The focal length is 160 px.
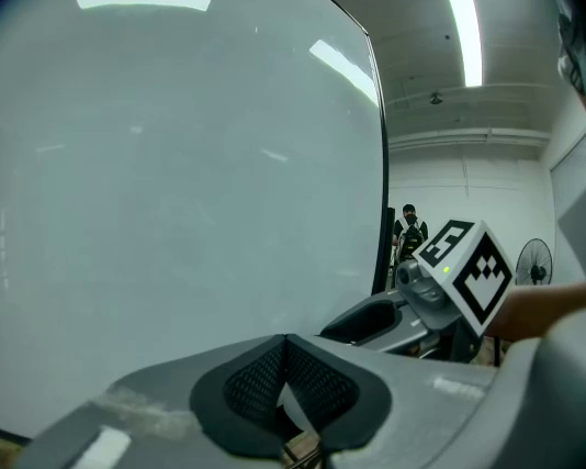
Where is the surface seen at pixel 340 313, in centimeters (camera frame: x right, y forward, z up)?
(7.1, 22.2, -11.4)

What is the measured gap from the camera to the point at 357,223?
23.5 cm

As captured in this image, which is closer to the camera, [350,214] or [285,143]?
[285,143]

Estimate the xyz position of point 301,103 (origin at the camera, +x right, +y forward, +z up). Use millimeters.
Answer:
(12, 166, 150)

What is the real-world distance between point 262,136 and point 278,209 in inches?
2.69

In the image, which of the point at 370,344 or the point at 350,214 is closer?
the point at 370,344

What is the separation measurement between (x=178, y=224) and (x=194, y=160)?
4.8cm

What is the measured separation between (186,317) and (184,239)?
60 millimetres

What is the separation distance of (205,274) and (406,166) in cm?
410.8

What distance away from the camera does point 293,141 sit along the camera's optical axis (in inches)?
6.32

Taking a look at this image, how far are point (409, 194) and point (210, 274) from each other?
3805mm

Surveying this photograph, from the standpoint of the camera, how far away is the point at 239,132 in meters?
0.124

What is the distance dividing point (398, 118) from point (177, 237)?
157.40 inches

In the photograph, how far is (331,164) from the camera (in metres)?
0.198

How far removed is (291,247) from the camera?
0.164 metres

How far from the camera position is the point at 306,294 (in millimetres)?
179

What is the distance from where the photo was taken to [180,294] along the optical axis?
0.099 meters

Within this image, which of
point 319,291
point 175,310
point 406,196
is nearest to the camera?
point 175,310

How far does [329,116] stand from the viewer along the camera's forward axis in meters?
0.196

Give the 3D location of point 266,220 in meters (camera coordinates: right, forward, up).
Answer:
(-0.024, 0.145, 0.013)

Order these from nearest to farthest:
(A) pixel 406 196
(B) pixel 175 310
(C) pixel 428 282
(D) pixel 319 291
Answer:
(B) pixel 175 310 → (C) pixel 428 282 → (D) pixel 319 291 → (A) pixel 406 196

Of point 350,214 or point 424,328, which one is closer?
point 424,328

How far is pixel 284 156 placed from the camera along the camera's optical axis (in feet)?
0.506
